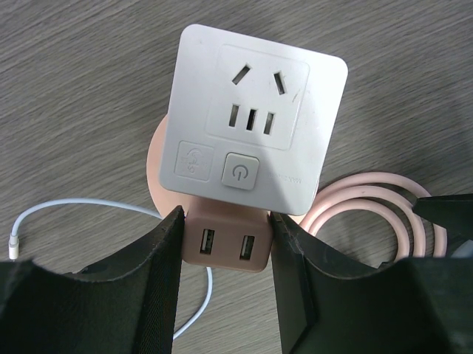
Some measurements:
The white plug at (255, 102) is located 6.7cm from the end effector's fingertips.
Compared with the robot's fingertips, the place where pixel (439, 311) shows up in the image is lower.
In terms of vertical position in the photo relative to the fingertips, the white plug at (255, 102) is further up.
